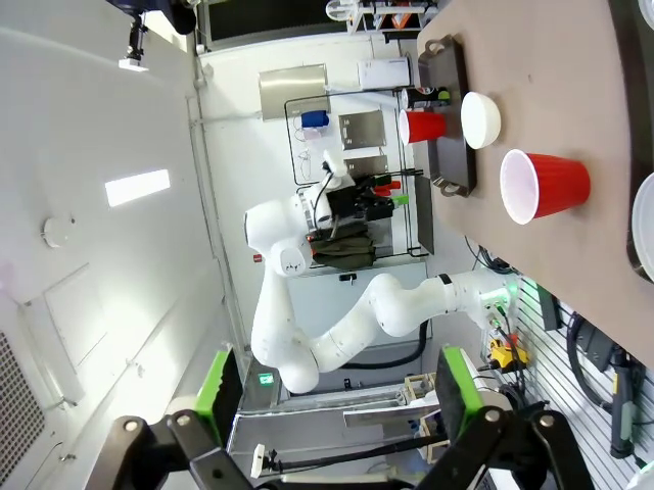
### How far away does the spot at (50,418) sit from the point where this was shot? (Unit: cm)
I'd estimate 124.0 cm.

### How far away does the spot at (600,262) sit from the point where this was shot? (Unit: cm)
I'd estimate 40.9 cm.

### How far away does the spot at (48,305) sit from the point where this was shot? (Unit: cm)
I'd estimate 139.2 cm.

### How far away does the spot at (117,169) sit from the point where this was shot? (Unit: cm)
I'd estimate 216.0 cm.

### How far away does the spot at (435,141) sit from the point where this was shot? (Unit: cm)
I'd estimate 100.6 cm.

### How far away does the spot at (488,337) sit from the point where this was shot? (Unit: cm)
I'd estimate 105.6 cm.

